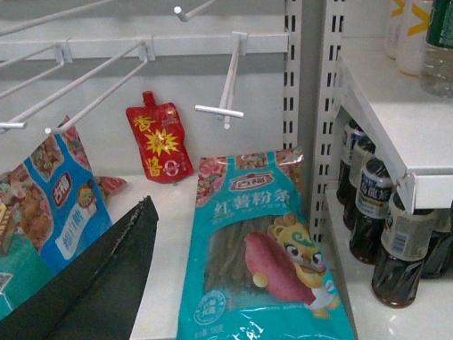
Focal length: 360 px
breadth of the red sachet seen at x=155, y=123	9 cm
object length the red sachet seen at x=155, y=123	18 cm
the red sachet seen at x=155, y=123 distance from viewpoint	65 cm
